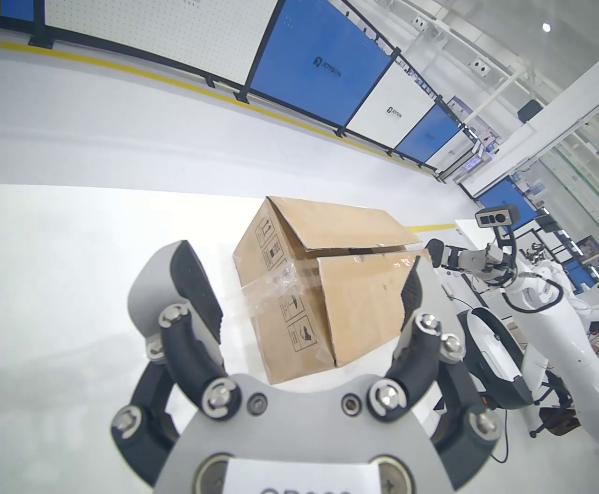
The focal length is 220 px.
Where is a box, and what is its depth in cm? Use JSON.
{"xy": [324, 261], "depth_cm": 26.1}
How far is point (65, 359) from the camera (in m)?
0.234
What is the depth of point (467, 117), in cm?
478.7
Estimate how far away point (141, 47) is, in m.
1.532
